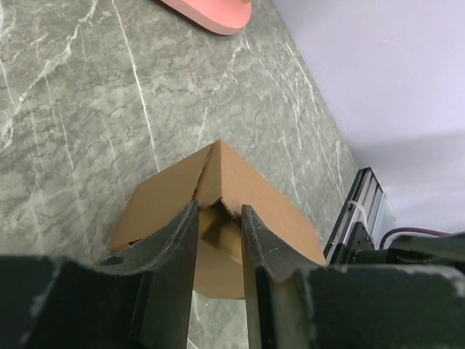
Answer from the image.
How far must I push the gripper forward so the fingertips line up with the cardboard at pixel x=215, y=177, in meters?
Around 0.017 meters
